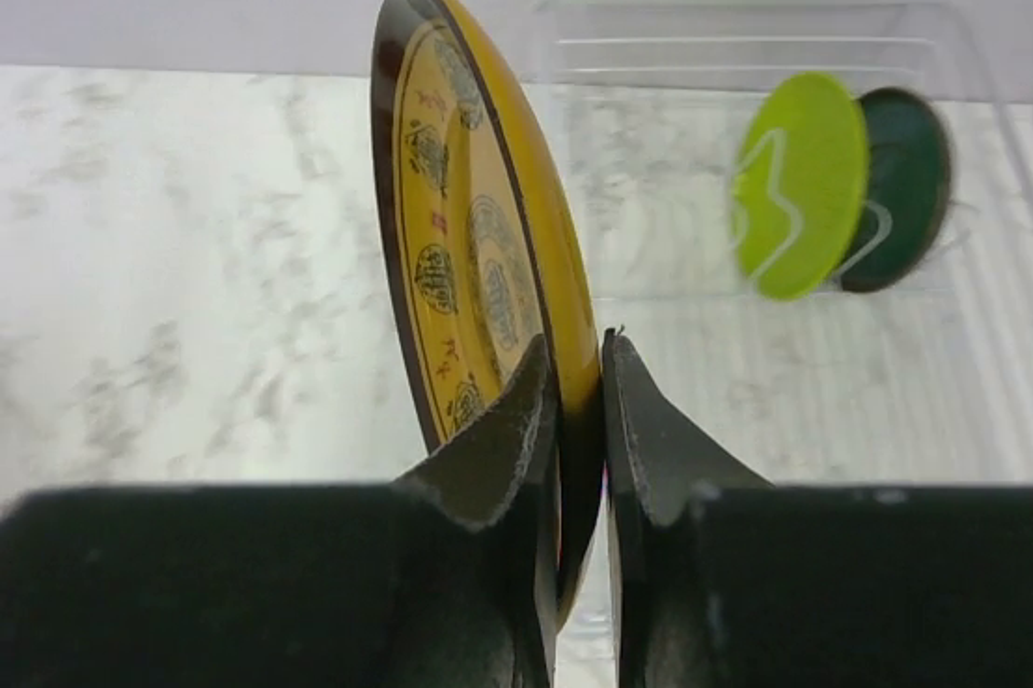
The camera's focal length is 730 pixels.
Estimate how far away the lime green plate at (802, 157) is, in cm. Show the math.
Real size ~ 14.5 cm
Edge pixels: (790, 298), (809, 73)
Size in the image = sqrt((809 - 790)**2 + (298 - 73)**2) = 226 px
Depth = focal length * real size / size in the image = 730 * 14.5 / 226 = 46.8 cm
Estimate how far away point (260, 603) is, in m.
0.031
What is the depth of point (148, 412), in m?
0.470
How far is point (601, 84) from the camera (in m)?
0.605
